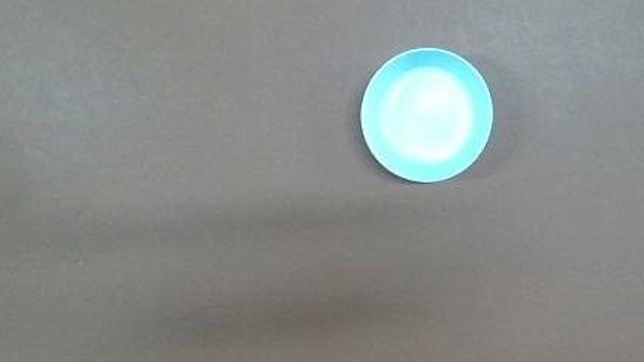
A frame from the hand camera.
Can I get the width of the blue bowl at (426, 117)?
122 millimetres.
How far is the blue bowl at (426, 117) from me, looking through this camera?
561 millimetres.
